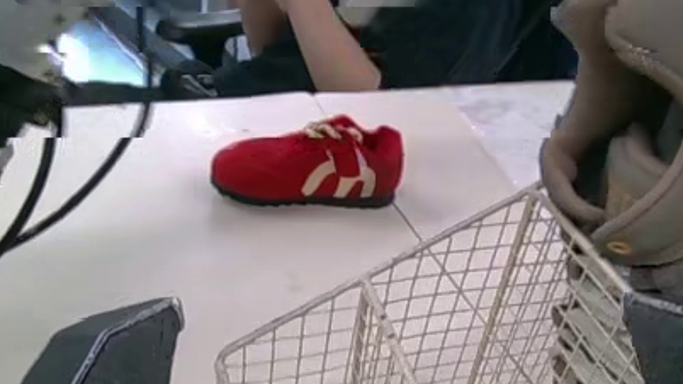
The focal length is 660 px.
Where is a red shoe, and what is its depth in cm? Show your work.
Position in the image: (335, 163)
Edge pixels: (215, 158), (402, 163)
Size in pixels = √((402 - 215)² + (163 - 158)²) = 187 px
Physical size ≈ 15.9 cm
Distance from the camera = focal length · physical size / size in pixels = 660 · 15.9 / 187 = 56.1 cm
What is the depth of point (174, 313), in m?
0.102
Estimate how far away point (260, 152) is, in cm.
56.0
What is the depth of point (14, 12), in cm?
27.5
